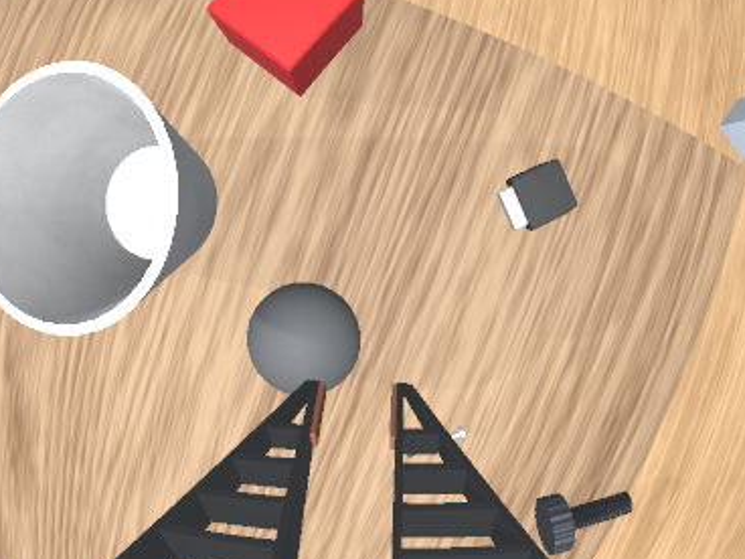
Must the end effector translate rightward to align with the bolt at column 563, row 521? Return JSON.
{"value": true}
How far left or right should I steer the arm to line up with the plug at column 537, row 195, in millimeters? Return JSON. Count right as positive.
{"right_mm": 62}
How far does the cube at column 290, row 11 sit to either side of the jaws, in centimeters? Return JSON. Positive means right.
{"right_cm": -2.9}
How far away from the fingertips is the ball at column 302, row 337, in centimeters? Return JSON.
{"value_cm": 6.0}
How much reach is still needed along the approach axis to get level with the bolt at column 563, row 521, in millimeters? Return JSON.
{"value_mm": 31}
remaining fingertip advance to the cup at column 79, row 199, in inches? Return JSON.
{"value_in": 3.0}
